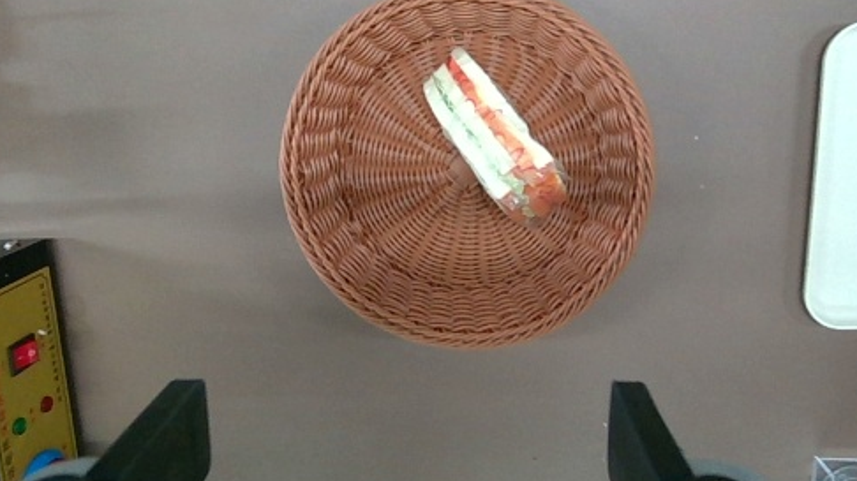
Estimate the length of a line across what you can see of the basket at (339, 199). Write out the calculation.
Real size: about 29.5 cm
Edges: (279, 163), (655, 163)
Apparent size = 655 - 279 = 376 px
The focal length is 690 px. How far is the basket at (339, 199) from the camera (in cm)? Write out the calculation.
Depth = focal length * real size / apparent size = 690 * 29.5 / 376 = 54.1 cm
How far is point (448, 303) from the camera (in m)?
0.583
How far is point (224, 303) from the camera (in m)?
0.623
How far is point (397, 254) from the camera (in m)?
0.594
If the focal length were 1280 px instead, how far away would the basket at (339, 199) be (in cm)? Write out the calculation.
Depth = focal length * real size / apparent size = 1280 * 29.5 / 376 = 100.4 cm
